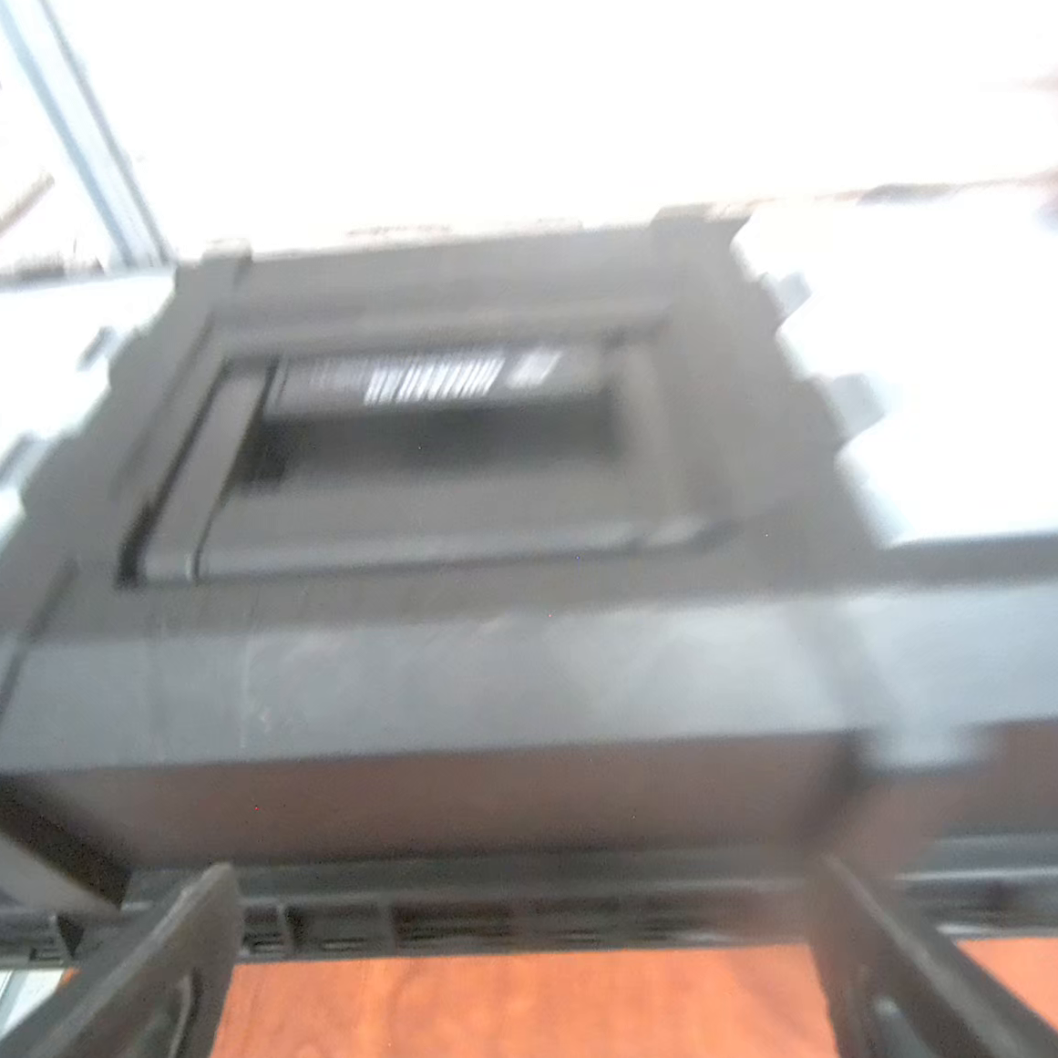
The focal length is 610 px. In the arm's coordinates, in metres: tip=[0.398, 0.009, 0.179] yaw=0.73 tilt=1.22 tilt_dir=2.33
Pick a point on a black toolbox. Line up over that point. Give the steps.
Black toolbox: pixel (425, 714)
Spot straight below the gripper: (568, 1034)
Offset right in the image ≈ -0.019 m
Offset up in the image ≈ 0.027 m
Image right, in the arm's axes = (cos(yaw), sin(yaw)) = (cos(0.73), sin(0.73)) = (0.745, 0.667)
Image up, in the arm's axes = (-sin(yaw), cos(yaw)) = (-0.667, 0.745)
Move = offset right × image right + offset up × image up = -0.019 × (0.745, 0.667) + 0.027 × (-0.667, 0.745) = (-0.032, 0.007) m
Goal = tip + move = (0.398, 0.009) + (-0.032, 0.007) = (0.366, 0.016) m
Length of the move = √((-0.032)² + 0.007²) = 0.033 m
Lined up to begin with (within 0.02 m)? 0.033 ≥ 0.02, so no
